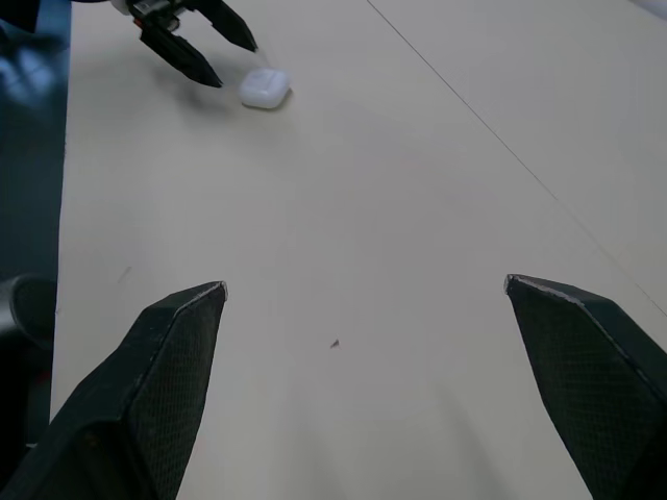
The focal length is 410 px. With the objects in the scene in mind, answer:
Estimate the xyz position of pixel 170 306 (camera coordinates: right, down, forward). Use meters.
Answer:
(-0.031, 0.011, 0.077)

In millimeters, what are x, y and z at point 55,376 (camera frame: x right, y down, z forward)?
(-174, 78, 250)

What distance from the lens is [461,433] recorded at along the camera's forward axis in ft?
0.693

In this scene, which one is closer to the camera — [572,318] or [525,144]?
[572,318]

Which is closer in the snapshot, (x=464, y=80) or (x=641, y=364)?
(x=641, y=364)

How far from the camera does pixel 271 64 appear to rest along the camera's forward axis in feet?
1.481

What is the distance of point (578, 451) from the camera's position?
0.241 ft

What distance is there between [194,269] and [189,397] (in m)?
0.236

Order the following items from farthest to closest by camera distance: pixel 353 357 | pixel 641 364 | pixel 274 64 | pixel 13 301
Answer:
pixel 274 64 → pixel 13 301 → pixel 353 357 → pixel 641 364

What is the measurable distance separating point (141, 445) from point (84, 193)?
13.98 inches

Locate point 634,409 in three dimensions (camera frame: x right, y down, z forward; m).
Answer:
(0.045, 0.024, 0.060)

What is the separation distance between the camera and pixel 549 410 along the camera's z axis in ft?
0.275

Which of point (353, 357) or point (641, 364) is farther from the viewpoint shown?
point (353, 357)

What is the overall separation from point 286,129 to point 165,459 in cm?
36.3

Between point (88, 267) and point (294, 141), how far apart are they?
0.205m

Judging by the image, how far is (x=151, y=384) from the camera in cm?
6.2

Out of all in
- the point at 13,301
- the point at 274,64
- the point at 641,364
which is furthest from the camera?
the point at 274,64

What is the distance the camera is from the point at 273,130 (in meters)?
0.393

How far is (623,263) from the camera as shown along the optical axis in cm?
32.0

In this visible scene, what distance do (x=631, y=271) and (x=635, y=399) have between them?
0.316 meters

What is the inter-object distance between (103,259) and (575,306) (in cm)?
32.0

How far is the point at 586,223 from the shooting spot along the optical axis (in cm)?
34.4

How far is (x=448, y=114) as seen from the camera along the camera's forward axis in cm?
42.2
